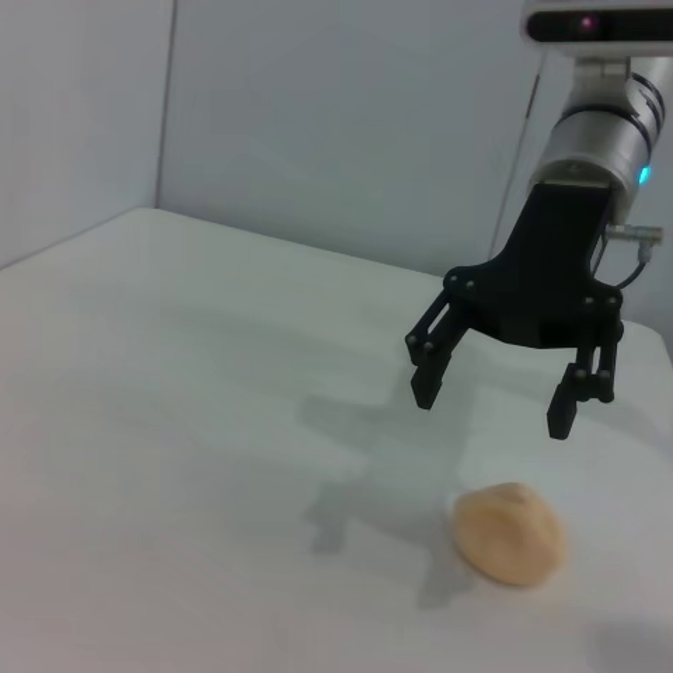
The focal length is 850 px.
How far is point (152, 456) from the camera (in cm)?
51.1
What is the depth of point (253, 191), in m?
0.96
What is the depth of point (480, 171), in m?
0.90
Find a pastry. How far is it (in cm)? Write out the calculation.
Pixel: (509, 534)
Edge pixels: (452, 535), (564, 535)
Apparent span = 564 - 452 = 112 px
Real span ≈ 5.9 cm
Distance = focal length · real span / apparent span = 850 · 5.9 / 112 = 44.8 cm
